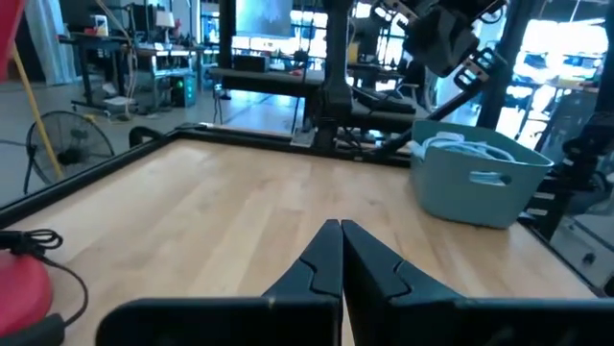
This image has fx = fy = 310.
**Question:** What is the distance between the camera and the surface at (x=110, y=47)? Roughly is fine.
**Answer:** 413 cm.

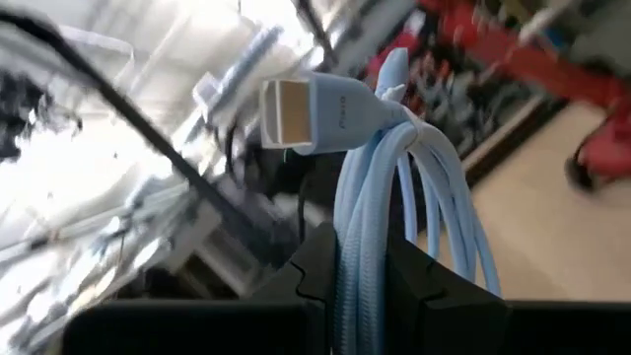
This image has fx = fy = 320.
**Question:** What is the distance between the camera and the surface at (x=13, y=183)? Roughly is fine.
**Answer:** 281 cm.

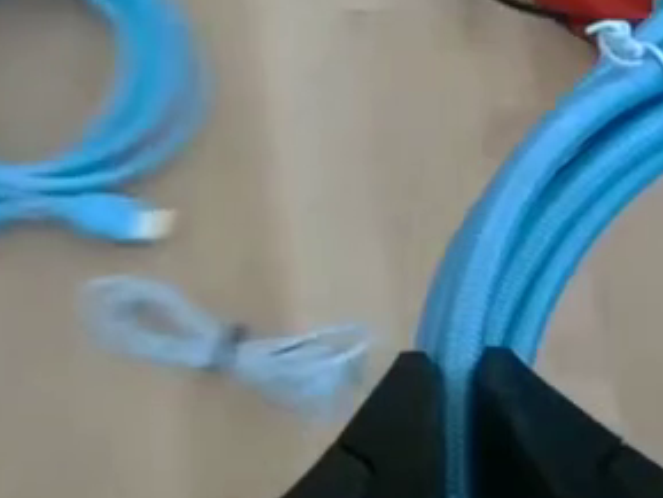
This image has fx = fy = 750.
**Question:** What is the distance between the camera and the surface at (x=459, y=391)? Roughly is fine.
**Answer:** 9 cm.

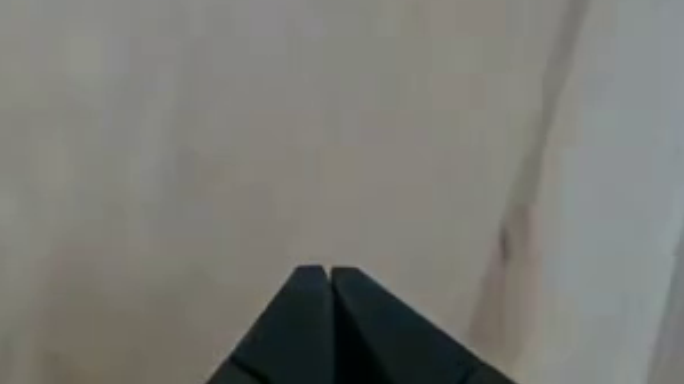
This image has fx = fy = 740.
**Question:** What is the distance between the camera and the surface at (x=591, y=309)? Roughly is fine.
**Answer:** 20 cm.

